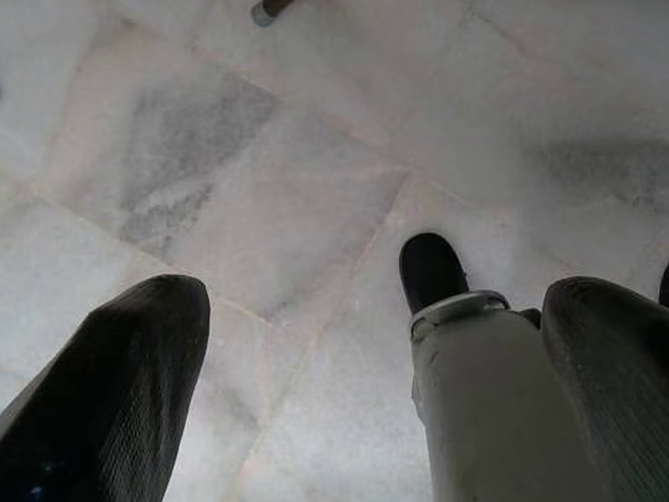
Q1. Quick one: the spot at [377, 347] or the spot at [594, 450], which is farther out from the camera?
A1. Looks like the spot at [377, 347].

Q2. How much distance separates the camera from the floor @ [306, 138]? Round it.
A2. Approximately 66 cm.

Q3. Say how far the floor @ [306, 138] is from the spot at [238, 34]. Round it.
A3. Around 16 cm, point to point.

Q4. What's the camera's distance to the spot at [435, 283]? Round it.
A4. Roughly 61 cm.

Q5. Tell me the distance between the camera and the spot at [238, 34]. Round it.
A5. 67 cm or so.

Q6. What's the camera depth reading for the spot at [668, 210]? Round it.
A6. Somewhere near 61 cm.

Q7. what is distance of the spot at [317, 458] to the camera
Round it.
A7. Somewhere near 67 cm.

